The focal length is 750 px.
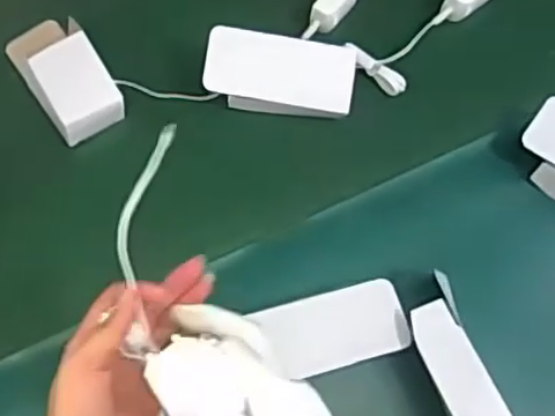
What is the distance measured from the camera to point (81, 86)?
0.715m

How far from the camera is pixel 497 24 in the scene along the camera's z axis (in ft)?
3.345

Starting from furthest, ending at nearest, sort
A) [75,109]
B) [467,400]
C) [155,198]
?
[155,198] → [75,109] → [467,400]

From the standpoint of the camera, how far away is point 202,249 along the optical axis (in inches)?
31.76

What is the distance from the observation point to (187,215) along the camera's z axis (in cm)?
79.9

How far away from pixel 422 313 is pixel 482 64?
504 millimetres

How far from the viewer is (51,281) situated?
0.779 m

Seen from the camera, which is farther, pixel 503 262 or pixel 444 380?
pixel 503 262

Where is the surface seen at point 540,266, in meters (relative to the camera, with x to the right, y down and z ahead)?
(0.256, 0.056, 0.766)

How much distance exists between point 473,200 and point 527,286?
0.102 metres

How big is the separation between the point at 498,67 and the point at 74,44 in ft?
1.893

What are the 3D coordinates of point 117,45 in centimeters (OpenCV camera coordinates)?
(-17.6, -17.8, 79.8)

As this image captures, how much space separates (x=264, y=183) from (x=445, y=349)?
267 millimetres

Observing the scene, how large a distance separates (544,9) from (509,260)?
15.37 inches

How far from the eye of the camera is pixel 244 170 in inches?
31.23

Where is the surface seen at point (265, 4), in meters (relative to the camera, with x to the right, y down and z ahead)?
(-0.014, -0.222, 0.803)

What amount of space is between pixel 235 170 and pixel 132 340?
36.2cm

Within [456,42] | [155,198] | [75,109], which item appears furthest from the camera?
[456,42]

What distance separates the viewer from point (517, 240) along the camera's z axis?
30.06 inches

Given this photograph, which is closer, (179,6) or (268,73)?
(268,73)

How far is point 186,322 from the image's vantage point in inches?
18.09

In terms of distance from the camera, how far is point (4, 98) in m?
0.764
